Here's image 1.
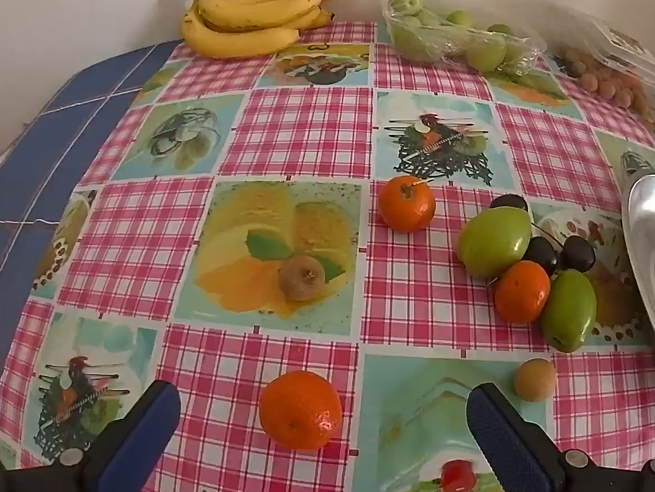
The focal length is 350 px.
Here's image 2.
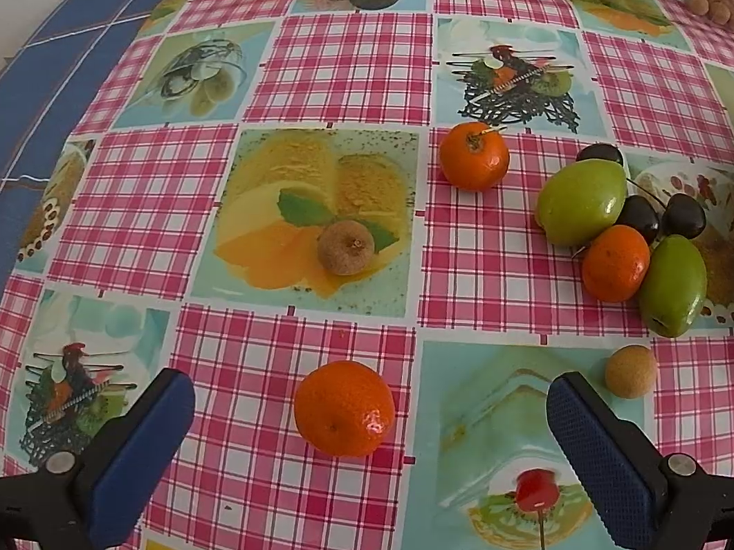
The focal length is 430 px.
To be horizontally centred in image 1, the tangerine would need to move left.
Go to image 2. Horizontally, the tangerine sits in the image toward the right.
